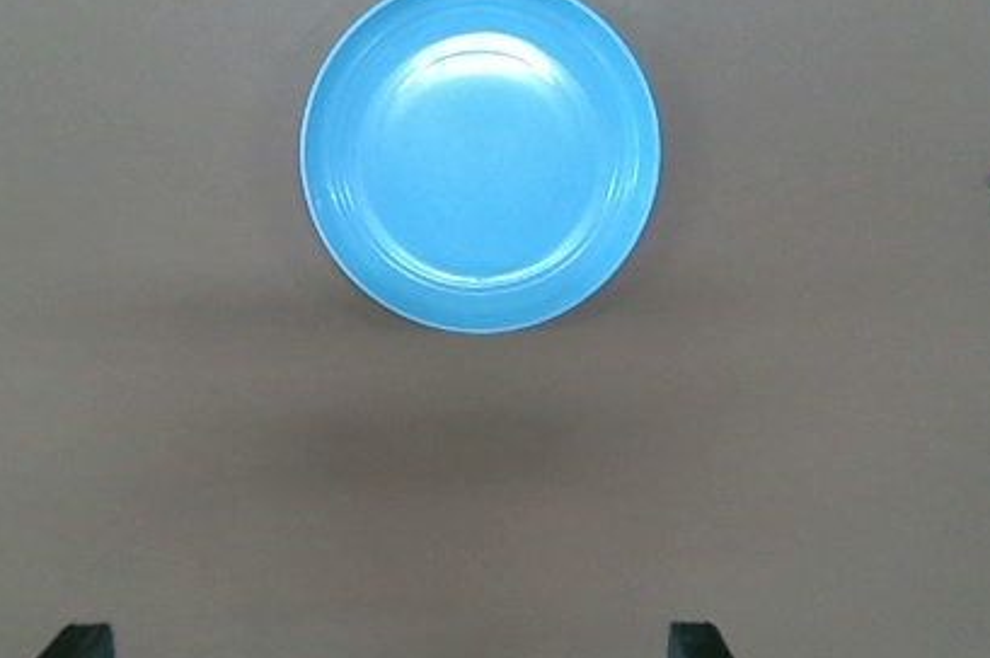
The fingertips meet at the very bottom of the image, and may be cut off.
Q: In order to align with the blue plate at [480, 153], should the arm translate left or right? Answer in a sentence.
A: That's right.
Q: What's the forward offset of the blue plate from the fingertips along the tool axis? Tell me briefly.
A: Roughly 38 centimetres.
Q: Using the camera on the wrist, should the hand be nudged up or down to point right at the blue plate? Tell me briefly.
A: Up, toward the blue plate.
